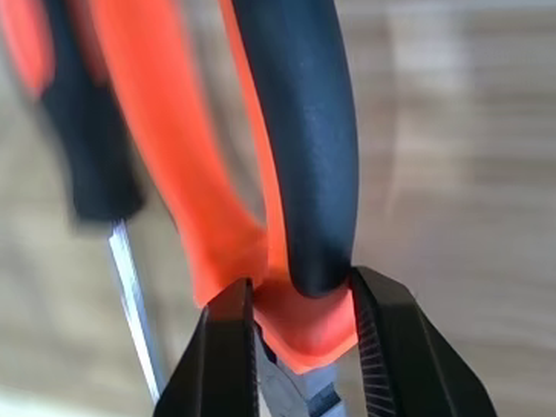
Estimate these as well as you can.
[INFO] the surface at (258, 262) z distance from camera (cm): 15
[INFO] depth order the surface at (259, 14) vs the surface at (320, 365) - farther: surface at (320, 365)
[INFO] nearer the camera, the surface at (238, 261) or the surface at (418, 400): surface at (418, 400)
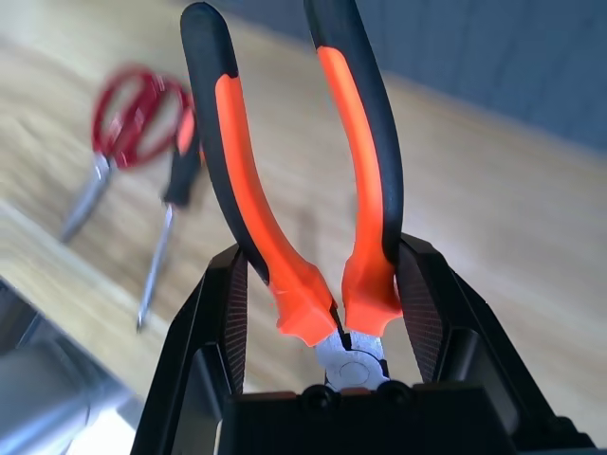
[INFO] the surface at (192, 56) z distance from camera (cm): 10
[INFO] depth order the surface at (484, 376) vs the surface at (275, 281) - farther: surface at (275, 281)
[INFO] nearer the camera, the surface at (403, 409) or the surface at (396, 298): surface at (403, 409)
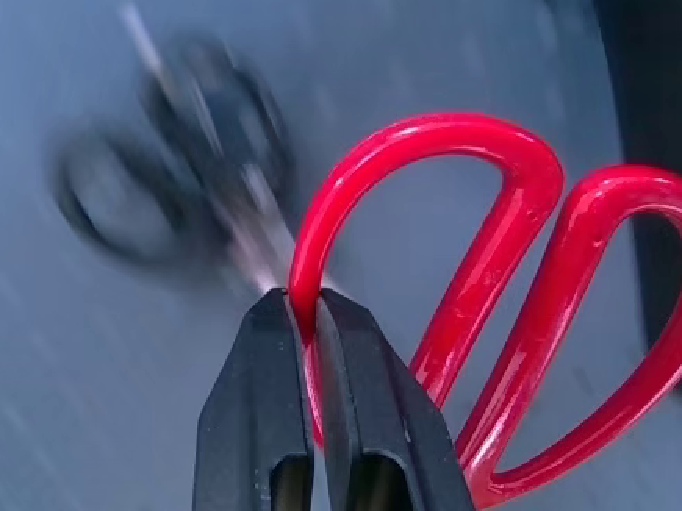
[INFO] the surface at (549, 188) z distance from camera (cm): 13
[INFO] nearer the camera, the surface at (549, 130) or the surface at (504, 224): surface at (504, 224)
